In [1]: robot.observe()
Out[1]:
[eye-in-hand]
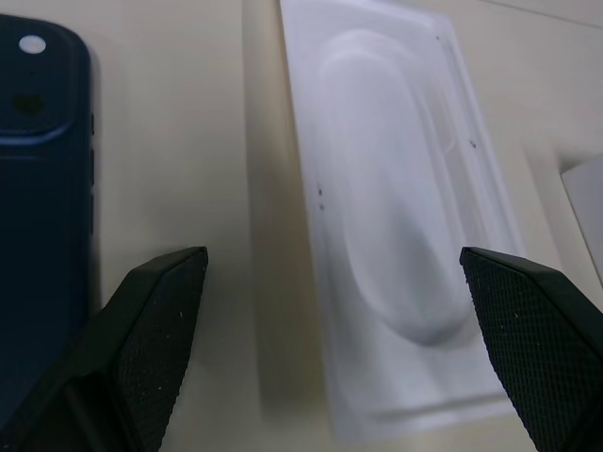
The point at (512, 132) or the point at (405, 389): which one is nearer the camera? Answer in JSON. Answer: {"estimate": "point at (405, 389)"}
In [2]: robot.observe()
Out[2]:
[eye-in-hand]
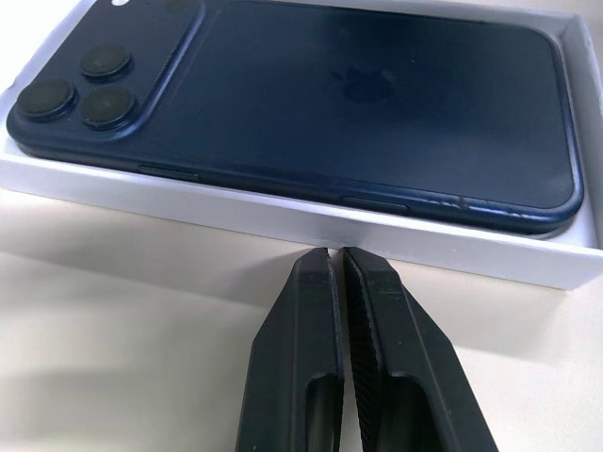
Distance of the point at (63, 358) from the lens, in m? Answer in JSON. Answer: {"estimate_m": 0.096}
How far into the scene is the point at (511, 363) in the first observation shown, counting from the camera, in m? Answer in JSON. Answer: {"estimate_m": 0.076}
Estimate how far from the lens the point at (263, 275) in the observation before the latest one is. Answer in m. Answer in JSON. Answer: {"estimate_m": 0.104}
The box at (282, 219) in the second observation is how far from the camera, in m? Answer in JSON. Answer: {"estimate_m": 0.098}
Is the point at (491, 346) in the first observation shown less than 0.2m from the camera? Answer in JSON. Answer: {"estimate": true}
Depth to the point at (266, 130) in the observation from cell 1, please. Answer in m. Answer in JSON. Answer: {"estimate_m": 0.123}
